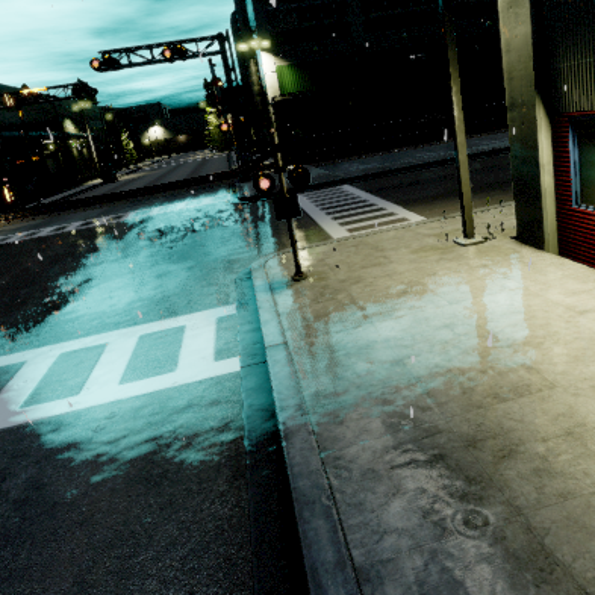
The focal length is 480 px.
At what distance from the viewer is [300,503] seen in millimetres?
4267

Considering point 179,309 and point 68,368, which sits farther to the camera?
point 179,309

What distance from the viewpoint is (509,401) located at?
4943 millimetres

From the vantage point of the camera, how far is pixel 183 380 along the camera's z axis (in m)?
7.30

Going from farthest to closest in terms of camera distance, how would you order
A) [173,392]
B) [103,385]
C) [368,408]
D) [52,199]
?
[52,199] → [103,385] → [173,392] → [368,408]

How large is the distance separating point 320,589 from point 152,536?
6.05ft

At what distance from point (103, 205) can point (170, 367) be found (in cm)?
2754

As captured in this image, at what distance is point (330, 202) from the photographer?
19072 mm

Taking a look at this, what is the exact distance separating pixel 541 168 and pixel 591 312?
3.07 m

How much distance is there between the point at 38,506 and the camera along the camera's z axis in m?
5.39

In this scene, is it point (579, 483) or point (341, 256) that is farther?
point (341, 256)

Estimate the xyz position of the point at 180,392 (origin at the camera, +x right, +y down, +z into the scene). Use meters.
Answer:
(-1.58, 1.24, 6.98)

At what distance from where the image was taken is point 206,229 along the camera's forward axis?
716 inches

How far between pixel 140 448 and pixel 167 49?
2769cm

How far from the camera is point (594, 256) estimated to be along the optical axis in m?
7.69

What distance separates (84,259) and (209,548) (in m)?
14.5

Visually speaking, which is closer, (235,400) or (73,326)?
(235,400)

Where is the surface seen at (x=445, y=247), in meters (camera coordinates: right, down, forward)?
(3.12, -1.09, 9.96)

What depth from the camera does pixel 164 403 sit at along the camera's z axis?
6.80m

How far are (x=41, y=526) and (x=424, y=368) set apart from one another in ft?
13.8

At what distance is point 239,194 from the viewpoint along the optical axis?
24.0 metres

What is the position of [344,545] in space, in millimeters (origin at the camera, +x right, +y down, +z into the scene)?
(352, 1760, 3803)

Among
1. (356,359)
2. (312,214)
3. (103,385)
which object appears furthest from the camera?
(312,214)
